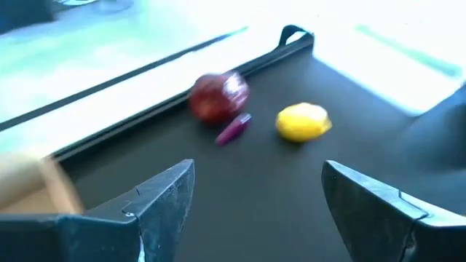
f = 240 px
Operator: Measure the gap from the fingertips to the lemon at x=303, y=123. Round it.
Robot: Right now, the lemon at x=303, y=123 is 10 inches from the gripper tips.
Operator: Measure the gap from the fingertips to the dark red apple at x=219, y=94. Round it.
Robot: Right now, the dark red apple at x=219, y=94 is 9 inches from the gripper tips.
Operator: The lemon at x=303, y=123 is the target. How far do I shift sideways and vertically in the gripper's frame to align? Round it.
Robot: The sideways and vertical offset from the gripper's axis to the lemon at x=303, y=123 is 3 inches to the right and 2 inches down.
